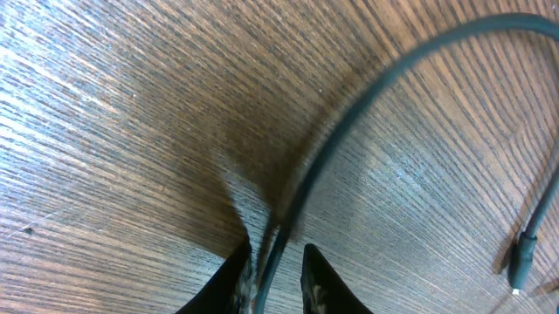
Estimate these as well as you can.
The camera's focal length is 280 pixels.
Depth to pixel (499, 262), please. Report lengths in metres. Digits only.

0.161

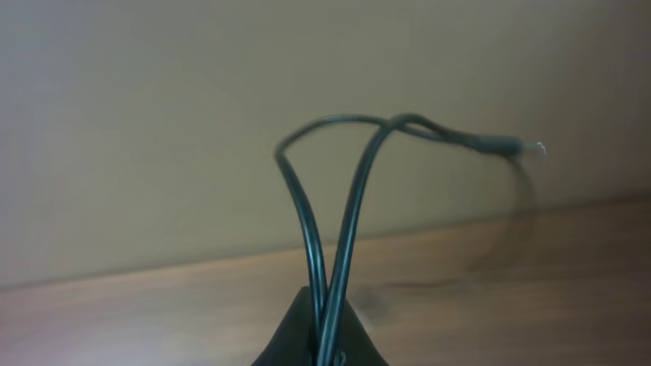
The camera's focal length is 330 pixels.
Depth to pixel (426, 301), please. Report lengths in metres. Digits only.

0.504

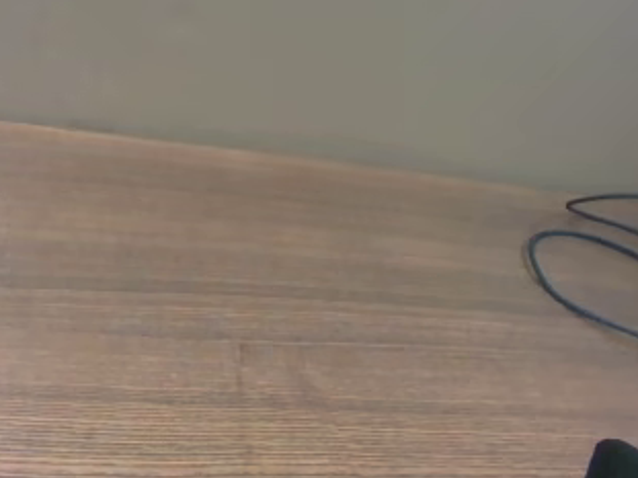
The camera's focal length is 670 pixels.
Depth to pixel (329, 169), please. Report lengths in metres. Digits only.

0.629

